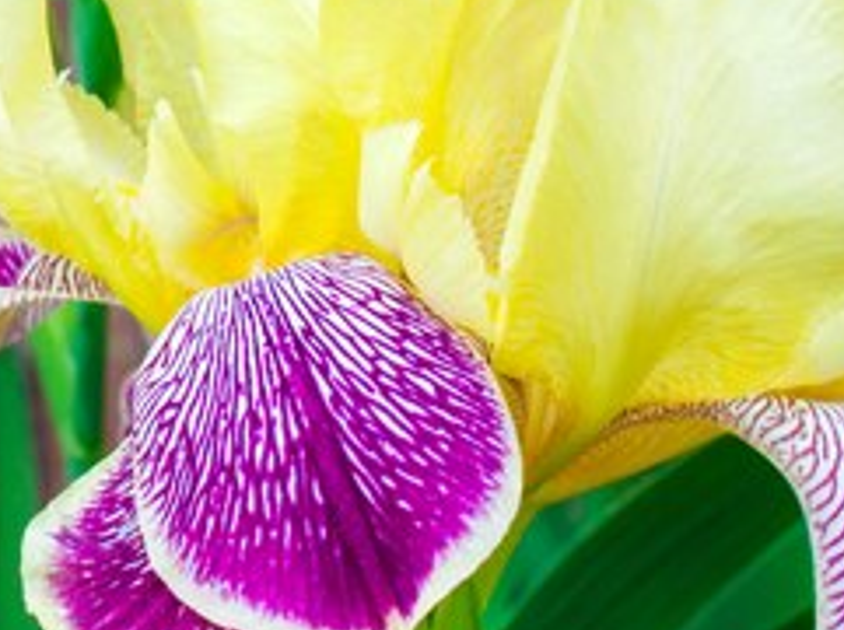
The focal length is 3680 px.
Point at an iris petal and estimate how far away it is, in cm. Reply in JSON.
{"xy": [320, 456], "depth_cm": 48.4}
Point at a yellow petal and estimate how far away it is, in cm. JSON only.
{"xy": [698, 152], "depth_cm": 49.1}
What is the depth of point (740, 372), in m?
0.514
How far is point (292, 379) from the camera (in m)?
0.493
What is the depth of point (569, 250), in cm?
49.3
